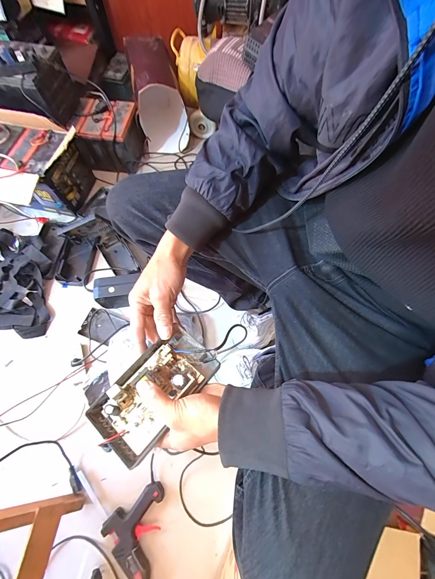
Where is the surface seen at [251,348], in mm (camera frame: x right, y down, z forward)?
(100, 173, 754)

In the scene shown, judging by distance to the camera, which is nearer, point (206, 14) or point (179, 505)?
point (179, 505)

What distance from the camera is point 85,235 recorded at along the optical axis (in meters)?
0.882

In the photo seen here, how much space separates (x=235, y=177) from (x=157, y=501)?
761mm

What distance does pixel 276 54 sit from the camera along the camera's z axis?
277 mm

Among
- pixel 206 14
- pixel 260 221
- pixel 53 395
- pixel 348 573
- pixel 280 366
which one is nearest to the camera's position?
pixel 348 573

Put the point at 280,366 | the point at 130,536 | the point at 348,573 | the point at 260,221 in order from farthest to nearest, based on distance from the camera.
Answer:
the point at 130,536
the point at 260,221
the point at 280,366
the point at 348,573

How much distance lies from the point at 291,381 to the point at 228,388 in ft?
0.260

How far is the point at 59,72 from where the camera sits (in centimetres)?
78.1

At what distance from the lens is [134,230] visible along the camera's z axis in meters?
0.461

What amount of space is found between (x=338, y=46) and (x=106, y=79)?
117.4cm

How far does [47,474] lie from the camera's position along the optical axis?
67.8 cm

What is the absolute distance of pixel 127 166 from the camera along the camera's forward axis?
0.980 meters

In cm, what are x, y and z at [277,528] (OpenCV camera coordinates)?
(5.9, 23.7, 25.7)

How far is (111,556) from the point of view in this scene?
628 millimetres

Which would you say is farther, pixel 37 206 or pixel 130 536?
pixel 37 206

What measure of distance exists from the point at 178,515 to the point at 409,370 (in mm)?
656

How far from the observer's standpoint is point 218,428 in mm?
291

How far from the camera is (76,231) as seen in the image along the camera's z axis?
84.4 centimetres

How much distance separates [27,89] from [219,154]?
754 mm

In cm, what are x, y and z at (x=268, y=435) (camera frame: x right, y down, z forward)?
(5.3, 15.3, 27.1)

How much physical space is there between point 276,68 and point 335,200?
156 mm

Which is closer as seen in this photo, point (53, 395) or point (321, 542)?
point (321, 542)
